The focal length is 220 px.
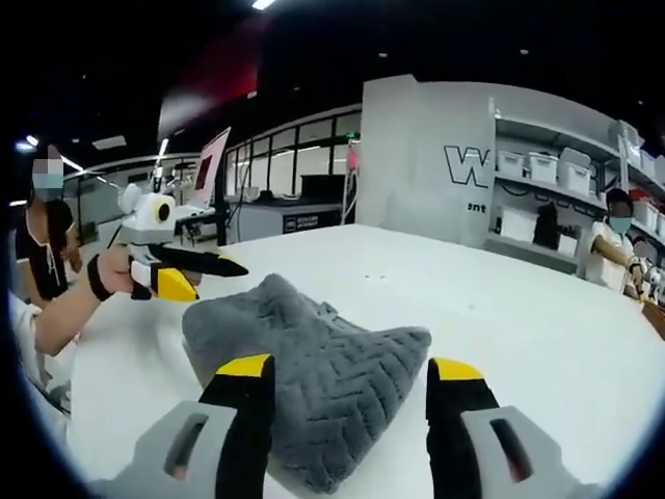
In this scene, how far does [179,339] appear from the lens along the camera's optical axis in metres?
0.24

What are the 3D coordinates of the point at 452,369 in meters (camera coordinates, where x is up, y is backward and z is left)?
(-0.048, -0.079, -0.048)

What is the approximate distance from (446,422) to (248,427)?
0.222 feet

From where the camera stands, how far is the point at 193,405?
50 millimetres

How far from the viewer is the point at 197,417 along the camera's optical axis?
4.5cm

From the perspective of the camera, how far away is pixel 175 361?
189 mm

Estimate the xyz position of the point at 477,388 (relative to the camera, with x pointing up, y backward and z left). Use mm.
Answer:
(-51, -63, -53)

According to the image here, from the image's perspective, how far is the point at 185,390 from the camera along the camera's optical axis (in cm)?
15.1

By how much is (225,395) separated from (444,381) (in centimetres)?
8.6

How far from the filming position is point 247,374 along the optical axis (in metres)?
0.08

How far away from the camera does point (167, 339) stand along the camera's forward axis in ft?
0.74

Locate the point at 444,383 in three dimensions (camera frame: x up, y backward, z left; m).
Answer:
(-0.050, -0.071, -0.041)

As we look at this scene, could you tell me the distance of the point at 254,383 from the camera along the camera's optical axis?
0.239 ft

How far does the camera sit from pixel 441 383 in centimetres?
7.2
